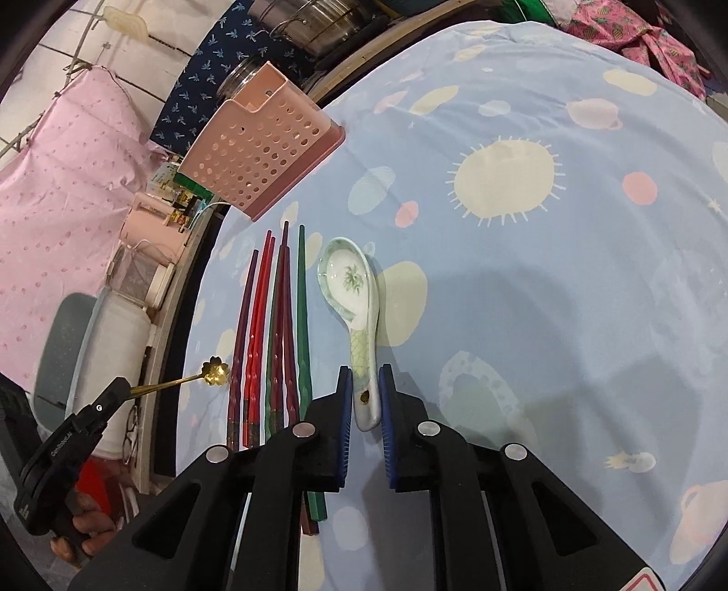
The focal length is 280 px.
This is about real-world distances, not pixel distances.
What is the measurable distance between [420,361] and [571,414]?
7.0 centimetres

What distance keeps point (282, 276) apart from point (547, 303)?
0.207m

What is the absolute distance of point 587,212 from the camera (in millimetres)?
90

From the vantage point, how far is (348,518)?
11.0 cm

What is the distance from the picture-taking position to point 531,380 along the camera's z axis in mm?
88

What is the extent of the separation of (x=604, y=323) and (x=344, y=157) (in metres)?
0.264

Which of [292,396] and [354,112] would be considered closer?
[292,396]

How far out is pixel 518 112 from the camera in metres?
0.132

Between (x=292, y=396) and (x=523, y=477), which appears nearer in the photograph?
(x=523, y=477)

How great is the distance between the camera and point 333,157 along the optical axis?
0.909ft

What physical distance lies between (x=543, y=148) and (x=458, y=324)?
0.110 metres

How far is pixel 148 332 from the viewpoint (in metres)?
0.530

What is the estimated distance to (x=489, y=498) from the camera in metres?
0.062

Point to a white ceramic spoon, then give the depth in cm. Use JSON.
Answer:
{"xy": [353, 291], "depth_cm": 16.2}

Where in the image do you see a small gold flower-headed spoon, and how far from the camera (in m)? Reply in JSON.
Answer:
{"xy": [215, 372], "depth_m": 0.240}

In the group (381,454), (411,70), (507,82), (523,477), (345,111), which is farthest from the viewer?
(345,111)

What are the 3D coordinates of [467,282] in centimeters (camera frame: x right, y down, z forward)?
(4.6, -1.1, 12.2)

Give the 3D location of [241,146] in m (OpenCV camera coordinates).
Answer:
(-0.149, -0.192, 0.277)

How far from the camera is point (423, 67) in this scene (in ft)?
0.843
